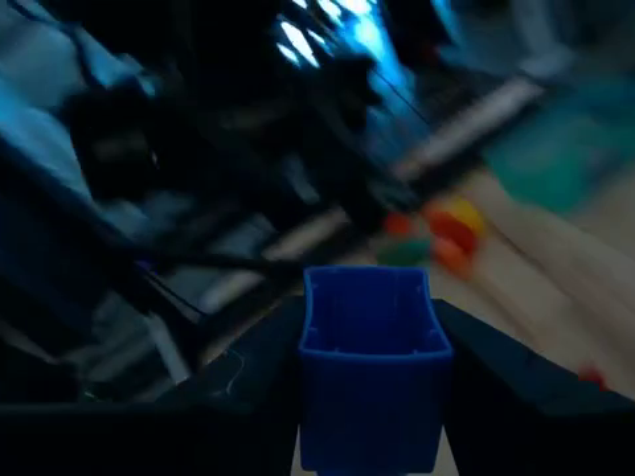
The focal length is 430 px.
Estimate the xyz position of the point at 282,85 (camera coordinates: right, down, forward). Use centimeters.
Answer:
(-2.1, -9.2, 25.8)

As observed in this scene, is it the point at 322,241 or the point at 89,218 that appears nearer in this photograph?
the point at 89,218

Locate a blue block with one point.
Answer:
[373,347]

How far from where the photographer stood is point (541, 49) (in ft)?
8.653

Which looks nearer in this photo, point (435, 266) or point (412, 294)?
point (412, 294)

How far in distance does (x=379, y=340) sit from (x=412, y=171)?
704 millimetres

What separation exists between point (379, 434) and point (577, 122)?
664 millimetres

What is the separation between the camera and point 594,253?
441 mm

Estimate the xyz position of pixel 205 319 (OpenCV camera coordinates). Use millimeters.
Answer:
(-195, 142, 756)

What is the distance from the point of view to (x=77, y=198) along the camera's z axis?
0.593 m

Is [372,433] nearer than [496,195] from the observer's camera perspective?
Yes

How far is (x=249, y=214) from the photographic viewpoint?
41.19 inches

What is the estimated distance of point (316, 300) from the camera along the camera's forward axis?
106 mm

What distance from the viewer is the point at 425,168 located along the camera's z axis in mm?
749

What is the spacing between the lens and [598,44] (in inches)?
99.00

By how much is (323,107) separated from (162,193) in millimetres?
99

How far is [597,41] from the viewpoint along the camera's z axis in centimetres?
253.9

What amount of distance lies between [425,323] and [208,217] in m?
0.985
